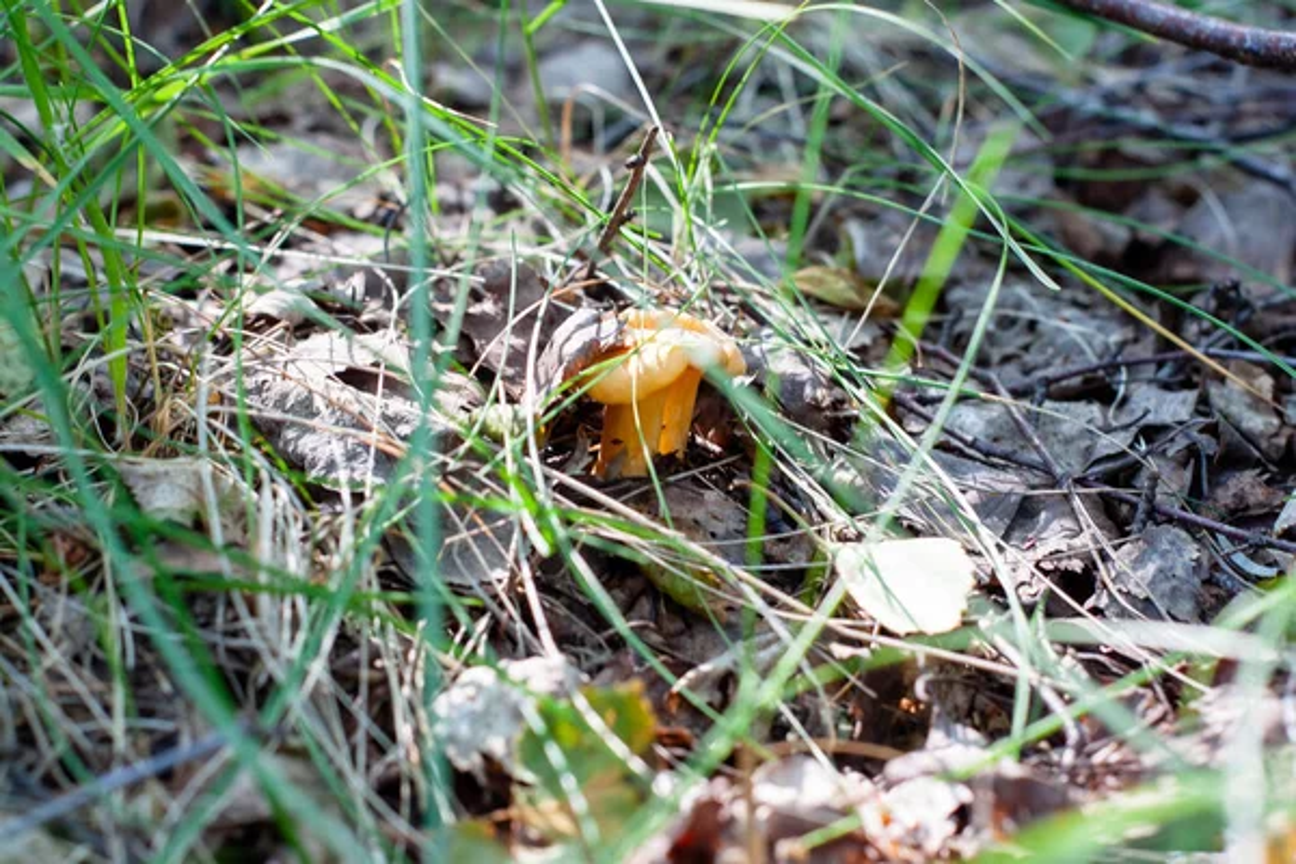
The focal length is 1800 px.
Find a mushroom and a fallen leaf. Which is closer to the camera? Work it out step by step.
Mushroom: pixel (655, 385), depth ~ 38.4 cm
Fallen leaf: pixel (495, 709), depth ~ 34.0 cm
Comparison: 34.0 < 38.4
Answer: fallen leaf
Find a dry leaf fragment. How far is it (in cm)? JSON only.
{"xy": [908, 582], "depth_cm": 37.1}
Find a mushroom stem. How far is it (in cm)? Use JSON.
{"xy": [631, 435], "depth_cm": 40.5}
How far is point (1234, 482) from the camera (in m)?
0.437
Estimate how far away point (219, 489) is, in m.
0.369
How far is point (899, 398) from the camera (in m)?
0.457
